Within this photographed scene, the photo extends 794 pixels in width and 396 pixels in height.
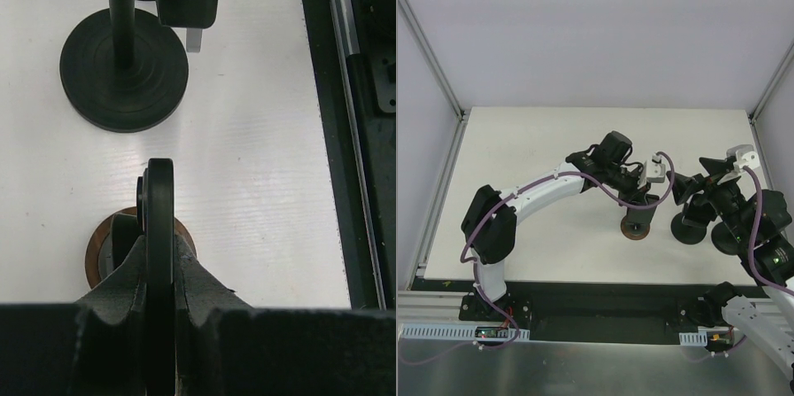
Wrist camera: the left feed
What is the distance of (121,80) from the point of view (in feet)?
0.959

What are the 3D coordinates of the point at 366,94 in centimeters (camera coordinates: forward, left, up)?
(34.2, -15.8, 9.8)

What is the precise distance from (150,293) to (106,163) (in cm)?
22.2

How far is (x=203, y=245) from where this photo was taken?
0.997 feet

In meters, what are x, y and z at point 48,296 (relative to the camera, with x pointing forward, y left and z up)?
(0.277, 0.124, -0.082)

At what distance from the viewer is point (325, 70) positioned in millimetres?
346

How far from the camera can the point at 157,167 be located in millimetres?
105

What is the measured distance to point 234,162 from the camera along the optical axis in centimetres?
31.8

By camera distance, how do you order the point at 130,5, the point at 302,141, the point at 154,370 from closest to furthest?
1. the point at 154,370
2. the point at 130,5
3. the point at 302,141

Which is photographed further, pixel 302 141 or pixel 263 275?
pixel 302 141

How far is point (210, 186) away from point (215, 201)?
1.4 cm

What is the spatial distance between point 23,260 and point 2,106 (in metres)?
0.134

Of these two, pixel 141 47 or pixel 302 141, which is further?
pixel 302 141

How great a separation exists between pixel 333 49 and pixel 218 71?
118 millimetres

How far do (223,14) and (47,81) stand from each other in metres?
0.176

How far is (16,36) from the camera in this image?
0.974 feet

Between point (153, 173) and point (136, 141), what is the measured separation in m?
0.209

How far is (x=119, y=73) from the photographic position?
292 millimetres

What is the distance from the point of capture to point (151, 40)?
300 mm

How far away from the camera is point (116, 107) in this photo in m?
0.292

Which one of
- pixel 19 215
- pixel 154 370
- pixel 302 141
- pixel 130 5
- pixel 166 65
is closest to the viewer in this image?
pixel 154 370

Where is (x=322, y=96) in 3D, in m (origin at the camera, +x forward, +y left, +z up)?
(0.343, -0.118, 0.097)

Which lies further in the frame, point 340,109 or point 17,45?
point 340,109
